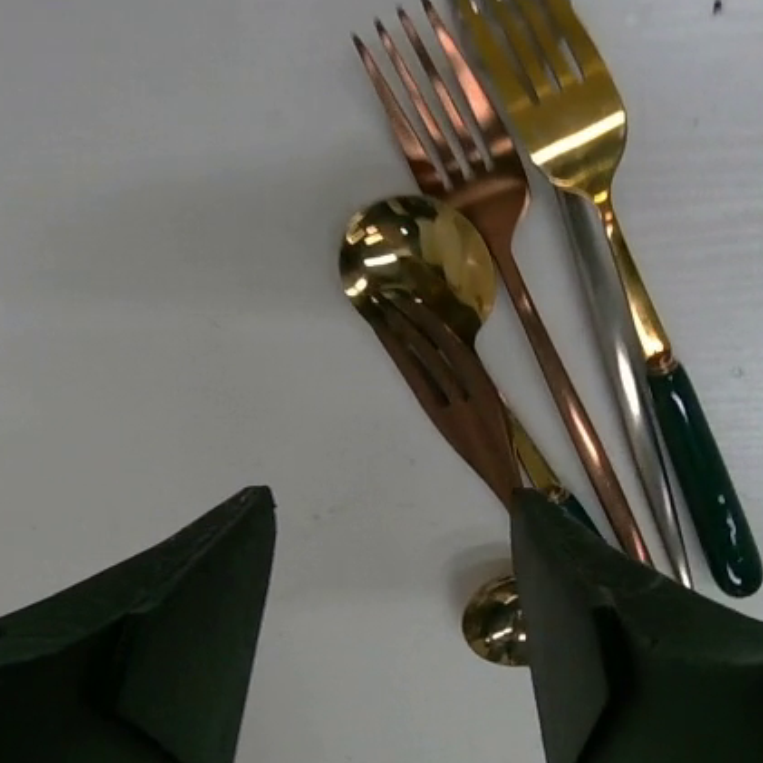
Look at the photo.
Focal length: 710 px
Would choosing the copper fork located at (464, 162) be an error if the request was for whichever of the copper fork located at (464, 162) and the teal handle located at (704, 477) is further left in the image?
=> no
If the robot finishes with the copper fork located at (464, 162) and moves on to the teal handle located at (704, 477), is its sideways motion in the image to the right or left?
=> right
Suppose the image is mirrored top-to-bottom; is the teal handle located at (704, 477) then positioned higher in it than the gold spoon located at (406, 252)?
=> yes
